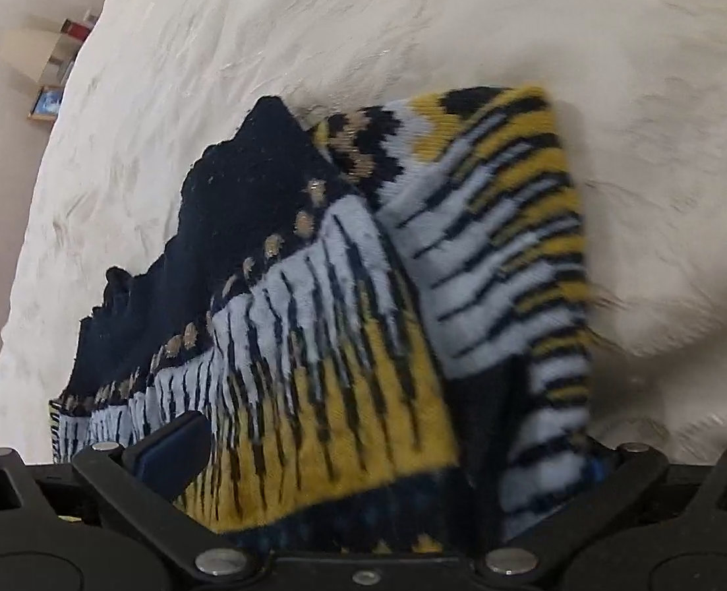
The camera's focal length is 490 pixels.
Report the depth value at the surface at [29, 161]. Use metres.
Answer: 1.41 m
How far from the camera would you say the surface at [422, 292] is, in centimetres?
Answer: 13 cm
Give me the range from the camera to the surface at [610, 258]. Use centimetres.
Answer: 10 cm
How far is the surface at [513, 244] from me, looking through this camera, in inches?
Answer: 4 in
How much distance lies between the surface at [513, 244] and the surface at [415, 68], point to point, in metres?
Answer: 0.08 m
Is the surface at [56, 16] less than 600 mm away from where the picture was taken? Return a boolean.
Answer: false
